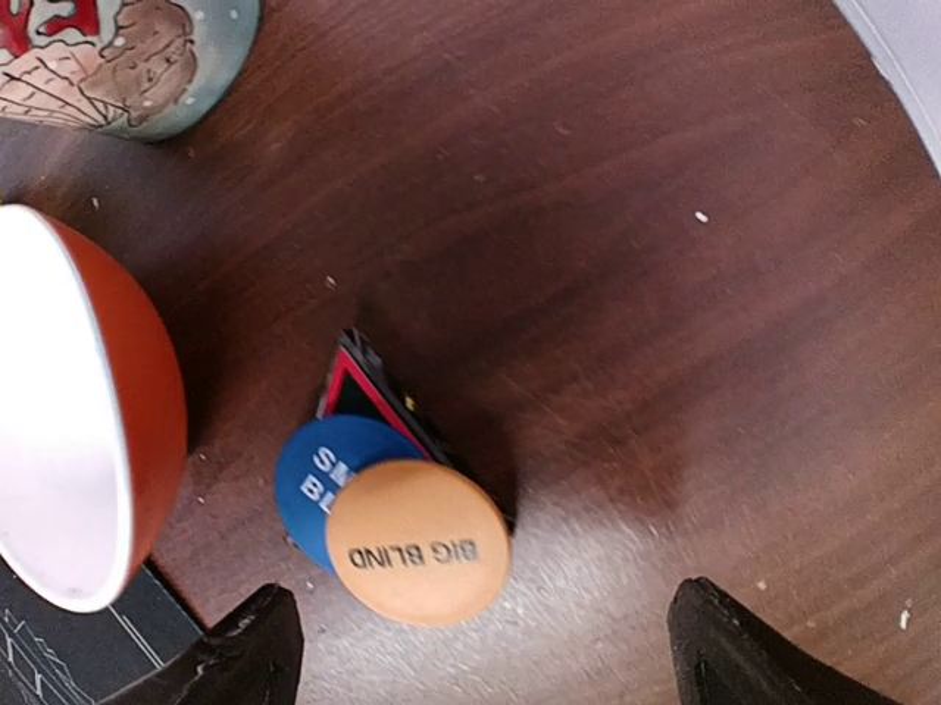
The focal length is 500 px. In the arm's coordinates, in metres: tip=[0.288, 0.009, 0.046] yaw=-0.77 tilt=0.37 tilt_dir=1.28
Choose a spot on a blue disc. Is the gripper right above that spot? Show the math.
Blue disc: pixel (338, 447)
Spot straight below the gripper: (500, 565)
Error right in the image ≈ -0.041 m
Error up in the image ≈ 0.028 m
Image right, in the arm's axes = (cos(yaw), sin(yaw)) = (cos(-0.77), sin(-0.77)) = (0.718, -0.696)
Image up, in the arm's axes = (-sin(yaw), cos(yaw)) = (0.696, 0.718)
Move = error right * image right + error up * image up = -0.041 * (0.718, -0.696) + 0.028 * (0.696, 0.718) = (-0.010, 0.049) m
Target = tip + move = (0.288, 0.009) + (-0.010, 0.049) = (0.278, 0.058) m
Length of the move = sqrt((-0.010)^2 + 0.049^2) = 0.050 m
Lined up (within 0.02 m)? 0.050 >= 0.02, so no
